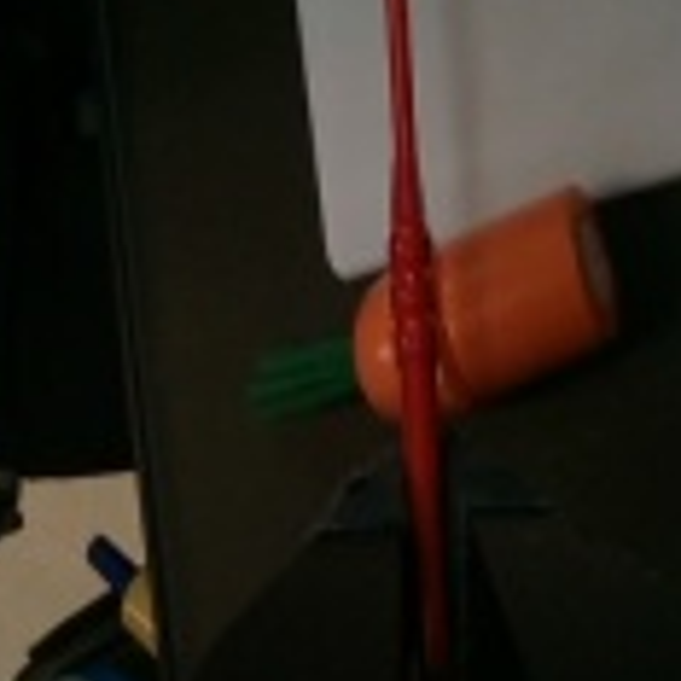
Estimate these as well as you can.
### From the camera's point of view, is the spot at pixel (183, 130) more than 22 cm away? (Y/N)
Y

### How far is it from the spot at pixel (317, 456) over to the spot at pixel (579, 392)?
About 9.7 cm, straight-line.

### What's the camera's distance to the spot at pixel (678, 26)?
The camera is 23.4 cm from the spot at pixel (678, 26).

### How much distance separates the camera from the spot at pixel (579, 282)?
I'd estimate 22.8 cm.

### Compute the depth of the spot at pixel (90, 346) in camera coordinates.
It's 66.2 cm away.

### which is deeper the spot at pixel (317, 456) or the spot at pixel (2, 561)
The spot at pixel (2, 561) is the farther one.

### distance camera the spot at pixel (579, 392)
25.6 cm, roughly.

